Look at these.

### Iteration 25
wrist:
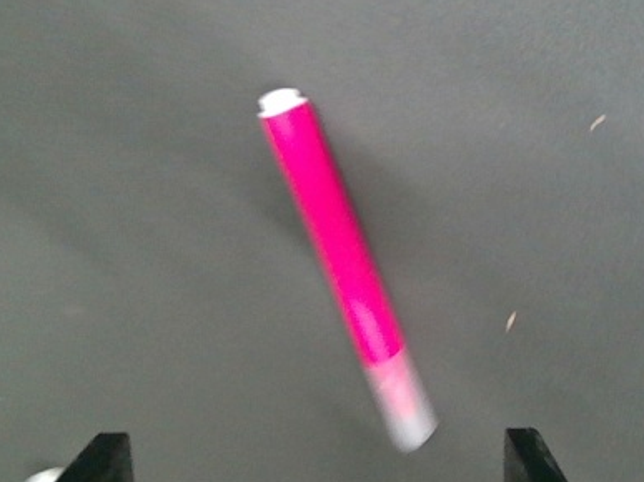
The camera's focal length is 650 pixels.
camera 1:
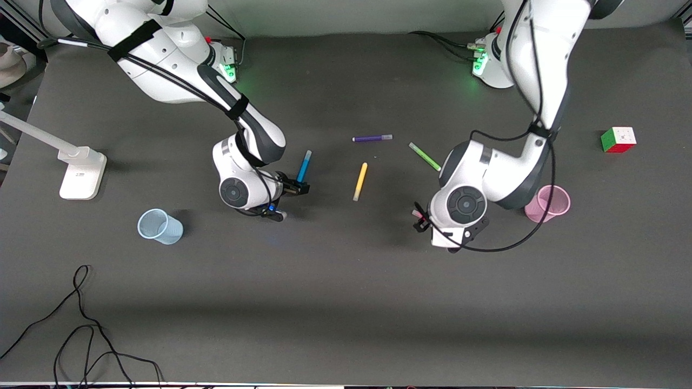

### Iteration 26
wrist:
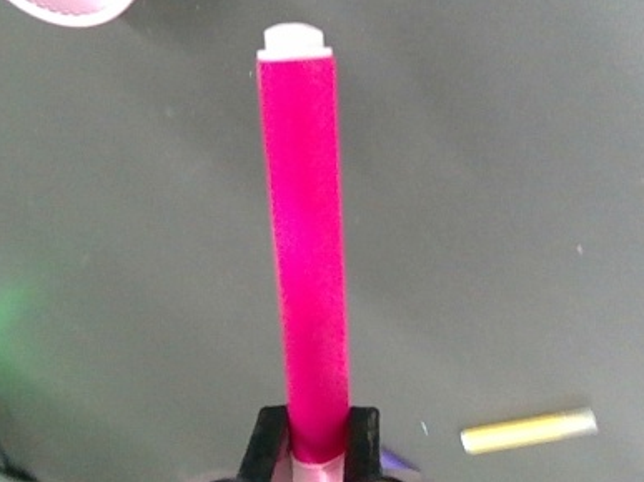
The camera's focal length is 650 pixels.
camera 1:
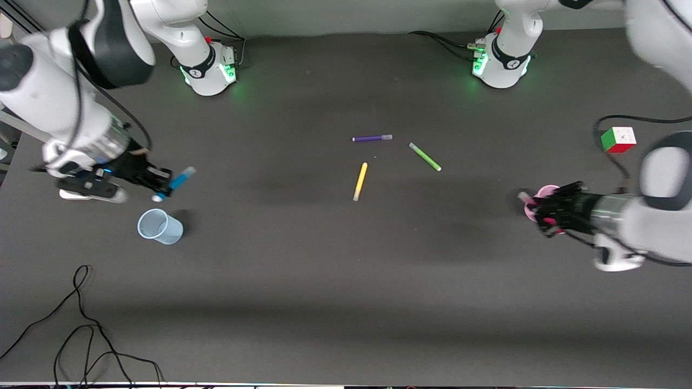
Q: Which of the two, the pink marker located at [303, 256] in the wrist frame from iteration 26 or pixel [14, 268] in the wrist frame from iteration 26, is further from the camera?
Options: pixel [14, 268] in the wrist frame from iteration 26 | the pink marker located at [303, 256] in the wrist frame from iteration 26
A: pixel [14, 268] in the wrist frame from iteration 26
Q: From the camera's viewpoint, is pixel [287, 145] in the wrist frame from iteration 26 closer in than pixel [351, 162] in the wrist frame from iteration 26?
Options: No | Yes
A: Yes
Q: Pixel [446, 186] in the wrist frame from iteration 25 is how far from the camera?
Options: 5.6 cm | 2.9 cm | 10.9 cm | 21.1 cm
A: 21.1 cm
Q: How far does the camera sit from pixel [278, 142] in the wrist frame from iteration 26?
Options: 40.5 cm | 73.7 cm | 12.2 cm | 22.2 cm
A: 12.2 cm
